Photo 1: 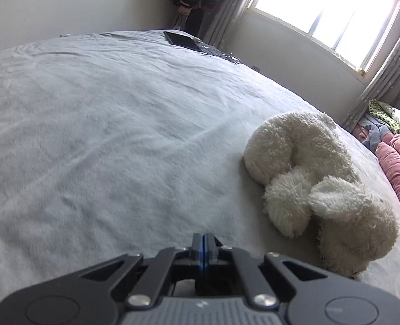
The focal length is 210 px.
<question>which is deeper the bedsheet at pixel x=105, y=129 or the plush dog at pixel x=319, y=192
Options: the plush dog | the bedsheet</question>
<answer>the bedsheet</answer>
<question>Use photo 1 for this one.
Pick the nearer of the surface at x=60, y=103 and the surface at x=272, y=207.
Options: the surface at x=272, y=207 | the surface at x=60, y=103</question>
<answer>the surface at x=272, y=207</answer>
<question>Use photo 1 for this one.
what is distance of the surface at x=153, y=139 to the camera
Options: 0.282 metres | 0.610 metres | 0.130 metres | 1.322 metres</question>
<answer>0.282 metres</answer>
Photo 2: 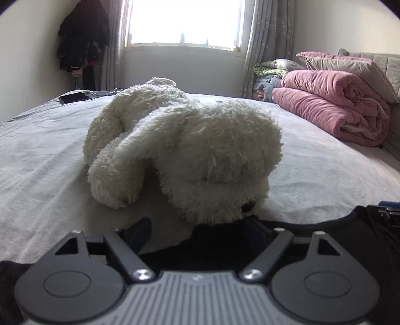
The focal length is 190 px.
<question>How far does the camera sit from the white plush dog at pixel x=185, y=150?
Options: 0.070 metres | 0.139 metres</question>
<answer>0.139 metres</answer>
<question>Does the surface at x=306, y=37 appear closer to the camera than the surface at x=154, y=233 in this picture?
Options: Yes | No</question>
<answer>No</answer>
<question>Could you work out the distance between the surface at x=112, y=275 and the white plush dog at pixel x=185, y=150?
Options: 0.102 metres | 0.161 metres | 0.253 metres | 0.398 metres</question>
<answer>0.102 metres</answer>
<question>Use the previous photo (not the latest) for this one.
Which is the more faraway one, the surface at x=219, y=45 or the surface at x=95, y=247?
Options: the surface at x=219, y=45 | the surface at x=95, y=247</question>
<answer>the surface at x=219, y=45</answer>
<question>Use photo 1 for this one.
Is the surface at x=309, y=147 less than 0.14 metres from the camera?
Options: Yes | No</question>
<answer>No</answer>
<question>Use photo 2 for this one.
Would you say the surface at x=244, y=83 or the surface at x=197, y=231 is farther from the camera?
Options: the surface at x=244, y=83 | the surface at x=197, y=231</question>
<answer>the surface at x=244, y=83</answer>
